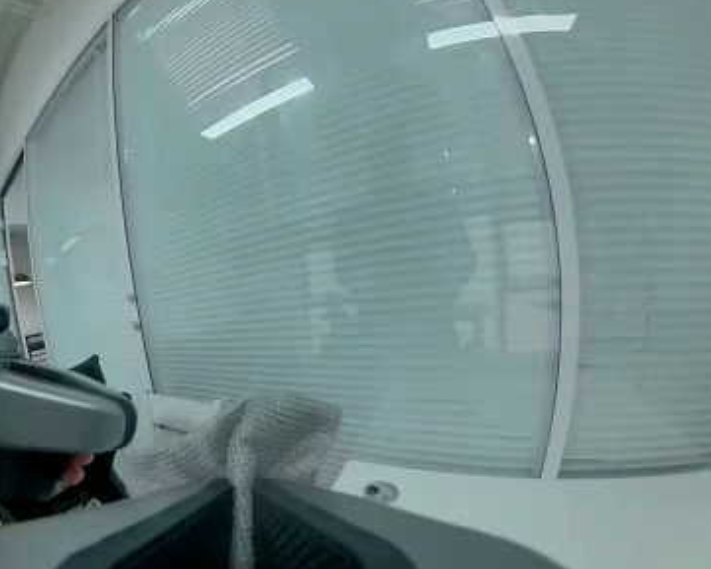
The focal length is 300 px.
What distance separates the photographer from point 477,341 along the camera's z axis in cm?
53.5

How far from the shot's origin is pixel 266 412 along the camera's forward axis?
0.105 metres

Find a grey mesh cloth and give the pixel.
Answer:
(249, 457)

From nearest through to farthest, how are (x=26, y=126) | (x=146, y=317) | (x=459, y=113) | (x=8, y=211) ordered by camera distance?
(x=459, y=113)
(x=146, y=317)
(x=26, y=126)
(x=8, y=211)

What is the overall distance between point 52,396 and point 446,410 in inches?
23.62

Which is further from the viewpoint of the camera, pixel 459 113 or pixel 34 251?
pixel 34 251

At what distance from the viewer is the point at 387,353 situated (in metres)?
0.580

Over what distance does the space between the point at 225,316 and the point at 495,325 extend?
1.868 ft

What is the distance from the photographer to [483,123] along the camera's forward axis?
504mm

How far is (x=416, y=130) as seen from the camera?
53.5cm

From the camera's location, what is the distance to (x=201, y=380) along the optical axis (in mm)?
702

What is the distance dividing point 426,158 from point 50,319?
1.659 metres

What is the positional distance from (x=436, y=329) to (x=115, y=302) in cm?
94.8

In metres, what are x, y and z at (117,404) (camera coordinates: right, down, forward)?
(-0.103, 0.053, 0.096)

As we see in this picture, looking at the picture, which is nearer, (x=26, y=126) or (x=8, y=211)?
(x=26, y=126)

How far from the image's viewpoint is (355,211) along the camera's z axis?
57.5 centimetres

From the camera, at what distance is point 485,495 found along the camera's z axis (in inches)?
17.67

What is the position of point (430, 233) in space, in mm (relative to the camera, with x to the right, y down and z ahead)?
(131, -89, 545)
